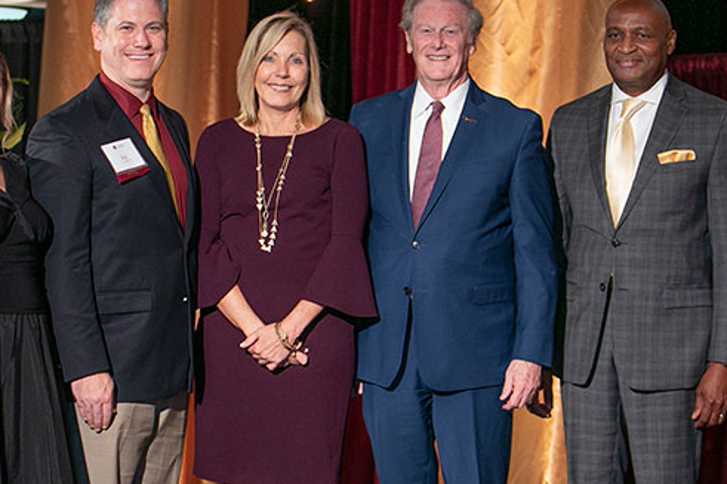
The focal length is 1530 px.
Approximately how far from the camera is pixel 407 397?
11.7 feet

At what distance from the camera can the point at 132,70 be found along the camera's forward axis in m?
3.51

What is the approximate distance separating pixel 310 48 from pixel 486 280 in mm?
675

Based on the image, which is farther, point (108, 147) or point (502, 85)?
point (502, 85)

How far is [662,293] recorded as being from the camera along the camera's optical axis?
359cm

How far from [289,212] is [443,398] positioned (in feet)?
1.88

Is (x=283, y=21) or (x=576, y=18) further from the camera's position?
(x=576, y=18)

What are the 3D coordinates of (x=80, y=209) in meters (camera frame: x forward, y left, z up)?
(3.39, 0.62, 0.07)

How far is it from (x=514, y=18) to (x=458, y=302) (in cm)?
175

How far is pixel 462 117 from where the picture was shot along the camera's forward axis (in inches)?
143

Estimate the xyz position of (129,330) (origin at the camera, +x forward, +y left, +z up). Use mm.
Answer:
(3406, 521, -198)

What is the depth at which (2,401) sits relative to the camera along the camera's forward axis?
3.22 m

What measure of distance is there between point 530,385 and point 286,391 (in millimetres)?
563

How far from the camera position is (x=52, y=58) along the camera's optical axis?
5.42m

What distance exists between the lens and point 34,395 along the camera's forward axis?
3256mm

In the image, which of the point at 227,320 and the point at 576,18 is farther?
the point at 576,18

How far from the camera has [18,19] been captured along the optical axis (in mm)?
5942

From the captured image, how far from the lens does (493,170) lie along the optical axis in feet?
11.7

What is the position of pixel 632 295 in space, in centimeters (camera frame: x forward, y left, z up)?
(361, -64, -13)

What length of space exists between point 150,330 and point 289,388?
34cm

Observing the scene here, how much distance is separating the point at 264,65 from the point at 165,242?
462mm
